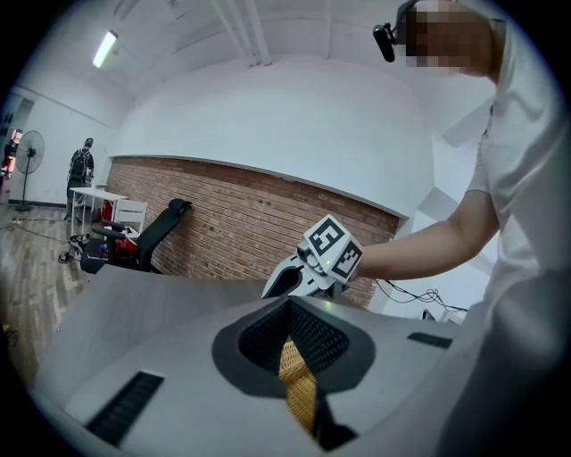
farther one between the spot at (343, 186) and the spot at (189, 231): The spot at (189, 231)
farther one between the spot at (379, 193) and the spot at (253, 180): The spot at (253, 180)
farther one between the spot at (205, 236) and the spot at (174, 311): The spot at (205, 236)
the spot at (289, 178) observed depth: 39.3 in
